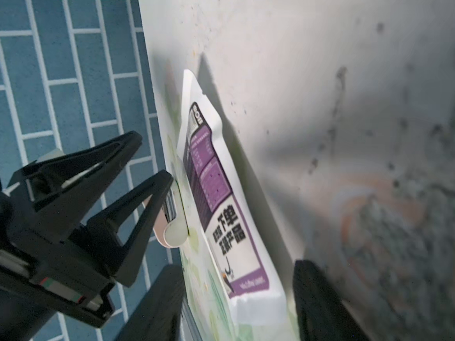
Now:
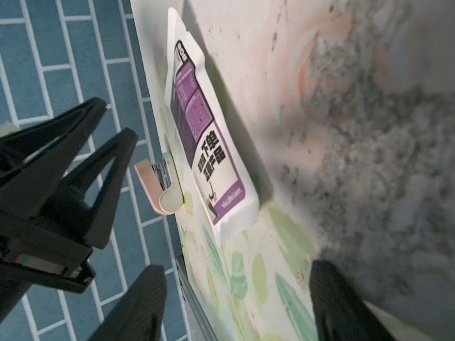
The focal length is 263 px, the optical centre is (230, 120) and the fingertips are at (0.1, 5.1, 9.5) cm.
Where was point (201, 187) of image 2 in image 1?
[216, 257]
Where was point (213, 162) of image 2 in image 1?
[231, 239]
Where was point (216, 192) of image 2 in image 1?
[233, 270]
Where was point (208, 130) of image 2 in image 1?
[225, 204]
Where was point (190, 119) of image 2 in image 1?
[205, 187]
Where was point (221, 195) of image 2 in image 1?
[240, 275]
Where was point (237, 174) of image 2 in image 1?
[259, 259]
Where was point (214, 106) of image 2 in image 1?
[232, 179]
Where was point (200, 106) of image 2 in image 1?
[217, 176]
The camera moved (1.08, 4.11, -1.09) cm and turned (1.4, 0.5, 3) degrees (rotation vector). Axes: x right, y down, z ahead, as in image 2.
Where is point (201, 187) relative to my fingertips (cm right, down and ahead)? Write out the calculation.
In image 1: (216, 257)
Lens distortion: small
With the camera's turn undone = (216, 257) rotated by (-1.4, -0.5, -3) degrees = (221, 266)
Parallax in y = 266 - 187 = 79 px
Pixels from centre = 266 - 120 = 146 px
Depth = (focal length × move down - pixels from centre × move ahead) / parallax = (263 × 4.11 - 146 × (-1.09)) / 79 = (1080.93 - (-159.14)) / 79 = 1240.07 / 79 = 15.7 cm
Right of the camera ≈ -1.7 cm
Down from the camera ≈ 3.7 cm
Offset = (right, down, depth) - fingertips = (-1.7, 3.7, 15.7) - (0.1, 5.1, 9.5) = (-1.8, -1.4, 6.2) cm
Between the fingers? no
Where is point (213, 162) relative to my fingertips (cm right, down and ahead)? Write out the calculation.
In image 1: (231, 239)
Lens distortion: small
With the camera's turn undone = (231, 239) rotated by (-1.4, -0.5, -3) degrees = (235, 247)
Parallax in y = 247 - 162 = 85 px
Pixels from centre = 247 - 120 = 127 px
Depth = (focal length × move down - pixels from centre × move ahead) / parallax = (263 × 4.11 - 127 × (-1.09)) / 85 = (1080.93 - (-138.43)) / 85 = 1219.36 / 85 = 14.3 cm
Right of the camera ≈ -0.9 cm
Down from the camera ≈ 2.1 cm
Offset = (right, down, depth) - fingertips = (-0.9, 2.1, 14.3) - (0.1, 5.1, 9.5) = (-1.0, -3.0, 4.8) cm
Between the fingers? no
